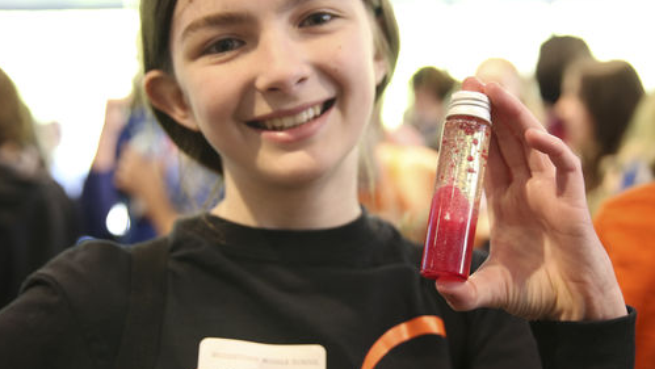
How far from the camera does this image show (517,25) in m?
6.28

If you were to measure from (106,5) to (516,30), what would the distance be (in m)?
3.14

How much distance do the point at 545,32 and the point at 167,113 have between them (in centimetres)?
551

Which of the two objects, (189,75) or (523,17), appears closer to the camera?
(189,75)

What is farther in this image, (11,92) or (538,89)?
(538,89)

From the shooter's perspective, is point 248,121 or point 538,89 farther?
point 538,89

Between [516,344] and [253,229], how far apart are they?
0.37 metres

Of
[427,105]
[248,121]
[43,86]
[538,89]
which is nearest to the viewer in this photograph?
[248,121]

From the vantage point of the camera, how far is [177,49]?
110 cm

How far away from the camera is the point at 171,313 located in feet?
3.41

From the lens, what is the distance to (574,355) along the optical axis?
2.91 ft

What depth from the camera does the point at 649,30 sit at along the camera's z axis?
5963 millimetres

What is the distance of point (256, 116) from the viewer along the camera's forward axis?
1.03 m

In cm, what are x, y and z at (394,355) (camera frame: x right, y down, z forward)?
(8, 21, 103)

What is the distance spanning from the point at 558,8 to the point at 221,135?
18.6 feet

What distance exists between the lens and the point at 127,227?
10.5 feet

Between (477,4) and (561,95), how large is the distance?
311 centimetres

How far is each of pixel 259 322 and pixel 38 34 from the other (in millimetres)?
5844

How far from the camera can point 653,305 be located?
1.11 meters

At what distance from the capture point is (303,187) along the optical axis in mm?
1090

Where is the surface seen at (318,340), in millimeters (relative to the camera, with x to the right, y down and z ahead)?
(-11, 194, 1025)

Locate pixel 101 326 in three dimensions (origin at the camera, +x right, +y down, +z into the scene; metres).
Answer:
(-0.27, 0.17, 1.00)

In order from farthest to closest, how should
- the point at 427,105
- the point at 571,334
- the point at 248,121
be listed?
the point at 427,105, the point at 248,121, the point at 571,334
